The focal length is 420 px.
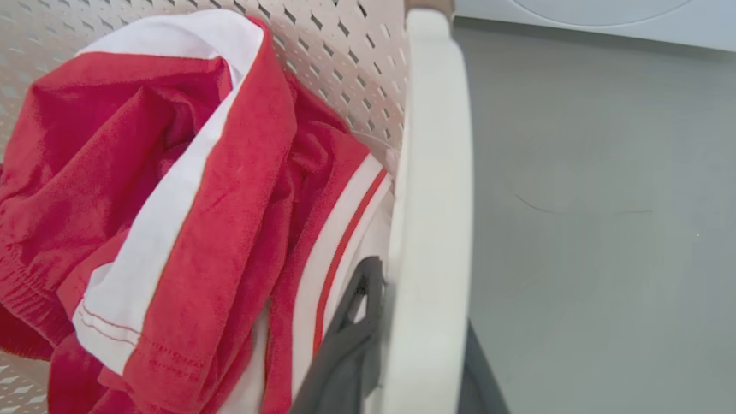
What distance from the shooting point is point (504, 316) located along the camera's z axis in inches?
7.92

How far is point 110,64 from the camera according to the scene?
0.549 feet

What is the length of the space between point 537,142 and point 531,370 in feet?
0.372

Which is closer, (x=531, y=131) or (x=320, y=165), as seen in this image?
(x=320, y=165)

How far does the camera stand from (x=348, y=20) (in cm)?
13.7

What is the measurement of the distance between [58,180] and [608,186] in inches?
9.72

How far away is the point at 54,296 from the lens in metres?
0.181

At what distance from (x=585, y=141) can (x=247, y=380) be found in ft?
0.630

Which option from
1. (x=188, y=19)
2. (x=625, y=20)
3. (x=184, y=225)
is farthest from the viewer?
(x=625, y=20)

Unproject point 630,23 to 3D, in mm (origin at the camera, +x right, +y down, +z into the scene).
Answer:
(129, -90, 192)

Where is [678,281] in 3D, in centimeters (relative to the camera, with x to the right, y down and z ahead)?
(14.4, 3.5, 18.3)

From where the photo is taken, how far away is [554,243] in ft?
0.661

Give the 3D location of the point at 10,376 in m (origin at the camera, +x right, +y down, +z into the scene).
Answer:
(-0.181, 0.086, 0.215)

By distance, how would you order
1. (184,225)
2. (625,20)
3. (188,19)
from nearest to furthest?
(184,225), (188,19), (625,20)

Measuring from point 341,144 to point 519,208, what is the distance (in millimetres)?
101

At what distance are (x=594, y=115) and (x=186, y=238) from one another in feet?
0.649

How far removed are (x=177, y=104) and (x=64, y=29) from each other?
0.215 ft

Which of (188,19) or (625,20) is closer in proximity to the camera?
(188,19)

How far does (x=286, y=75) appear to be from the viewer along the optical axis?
6.70 inches

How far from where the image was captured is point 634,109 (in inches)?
7.99

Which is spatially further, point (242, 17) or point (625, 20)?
point (625, 20)

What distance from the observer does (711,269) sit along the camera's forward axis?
180 millimetres

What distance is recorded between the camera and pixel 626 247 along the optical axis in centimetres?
19.2
